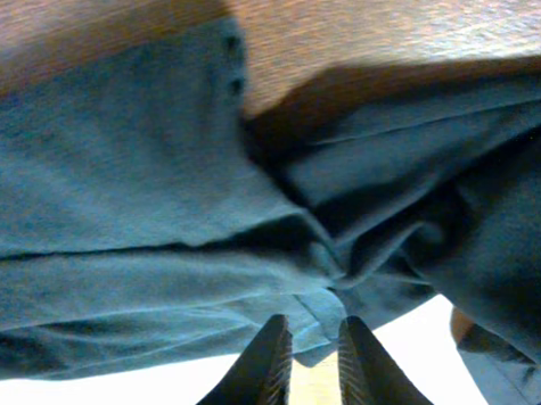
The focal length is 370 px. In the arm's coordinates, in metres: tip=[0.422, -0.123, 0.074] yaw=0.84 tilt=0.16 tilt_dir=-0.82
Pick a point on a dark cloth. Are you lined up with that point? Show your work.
Dark cloth: at (484, 192)
Going straight down, the gripper lands at: (316, 218)
Offset right in the image ≈ 0.057 m
Offset up in the image ≈ 0.014 m
Image right, in the arm's axes = (cos(yaw), sin(yaw)) = (cos(0.84), sin(0.84)) = (0.667, 0.745)
Image up, in the arm's axes = (-sin(yaw), cos(yaw)) = (-0.745, 0.667)
Move = offset right * image right + offset up * image up = 0.057 * (0.667, 0.745) + 0.014 * (-0.745, 0.667) = (0.028, 0.052) m
Goal = tip + move = (0.422, -0.123) + (0.028, 0.052) = (0.450, -0.071) m
Length of the move = sqrt(0.028^2 + 0.052^2) = 0.059 m
Lined up (within 0.02 m)? 0.059 >= 0.02, so no
